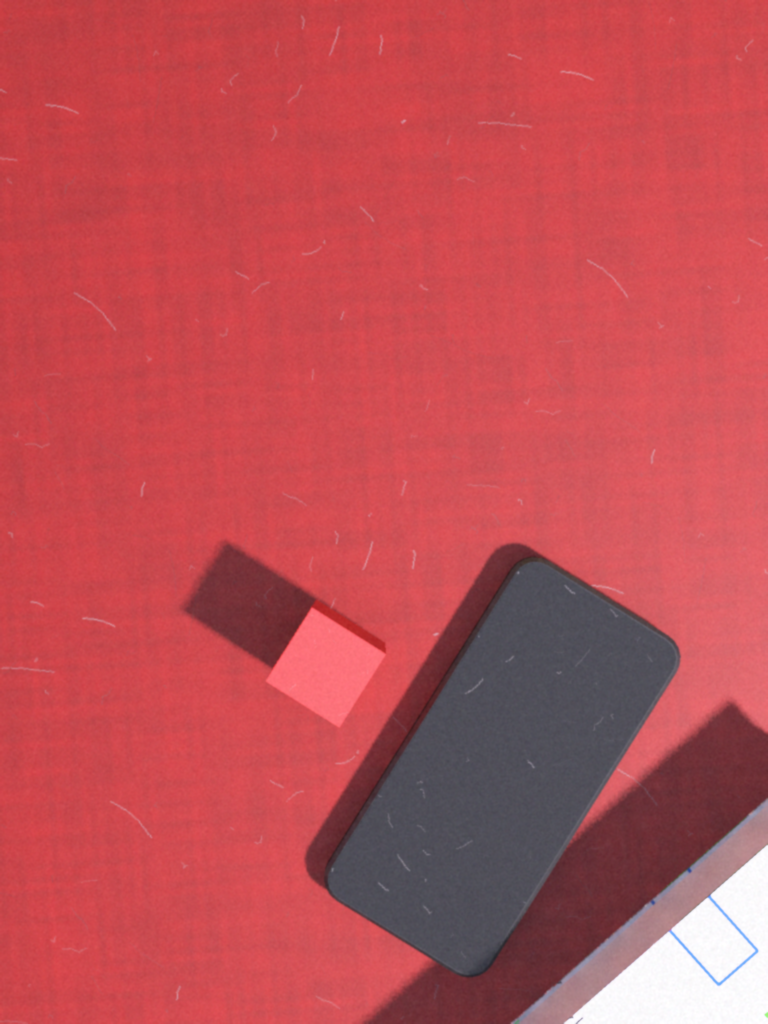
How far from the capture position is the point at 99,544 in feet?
1.590

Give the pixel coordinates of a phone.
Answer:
[501, 767]

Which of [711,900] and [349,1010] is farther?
[349,1010]

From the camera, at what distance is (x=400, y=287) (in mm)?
482

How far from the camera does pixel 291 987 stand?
490mm

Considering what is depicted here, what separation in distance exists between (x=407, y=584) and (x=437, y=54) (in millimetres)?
188

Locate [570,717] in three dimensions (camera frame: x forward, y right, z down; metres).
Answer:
(0.479, 0.066, 0.072)

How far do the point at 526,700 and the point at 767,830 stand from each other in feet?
0.307

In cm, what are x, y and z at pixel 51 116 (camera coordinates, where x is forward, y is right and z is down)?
(48.0, -11.7, -14.0)

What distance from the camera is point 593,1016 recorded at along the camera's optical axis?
458mm

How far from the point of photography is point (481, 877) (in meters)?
0.481

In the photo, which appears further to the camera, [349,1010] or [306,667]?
[349,1010]

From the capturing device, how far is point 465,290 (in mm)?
482

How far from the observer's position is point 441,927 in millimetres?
481

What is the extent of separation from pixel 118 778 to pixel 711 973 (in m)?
0.216

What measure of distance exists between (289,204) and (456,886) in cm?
24.9

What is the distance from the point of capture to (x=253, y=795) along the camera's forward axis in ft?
1.600
